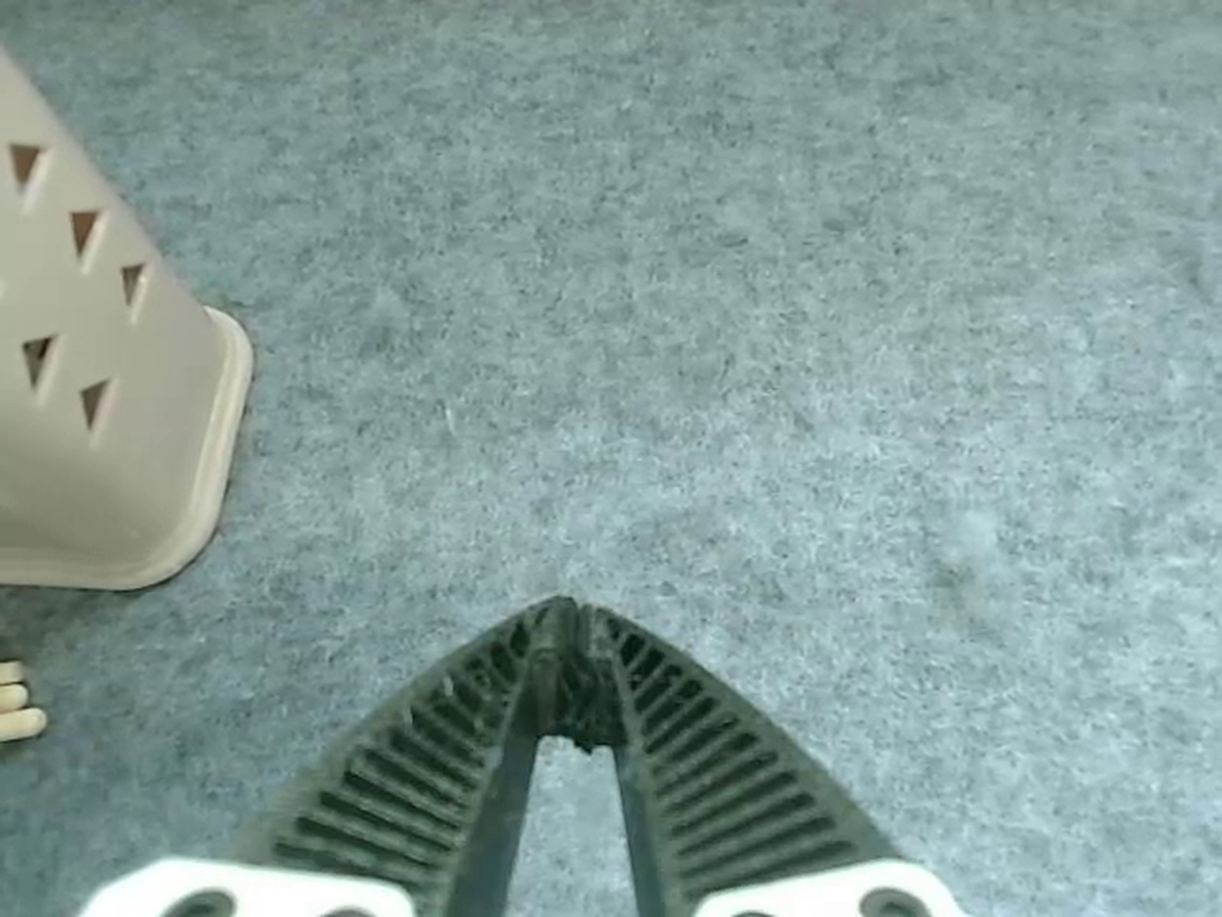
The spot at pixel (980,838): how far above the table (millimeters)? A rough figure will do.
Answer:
It's 0 millimeters up.
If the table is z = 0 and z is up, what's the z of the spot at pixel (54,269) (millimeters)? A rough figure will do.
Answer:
It's 66 millimeters up.
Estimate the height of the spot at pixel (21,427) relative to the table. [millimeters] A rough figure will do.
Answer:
It's 58 millimeters up.
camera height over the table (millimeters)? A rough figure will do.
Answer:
The camera is at 185 millimeters.
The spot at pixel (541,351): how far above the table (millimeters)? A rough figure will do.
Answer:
Its height is 0 millimeters.
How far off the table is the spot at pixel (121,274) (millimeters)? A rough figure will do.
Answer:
It's 50 millimeters up.
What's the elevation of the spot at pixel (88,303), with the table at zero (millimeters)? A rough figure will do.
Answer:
Its height is 56 millimeters.
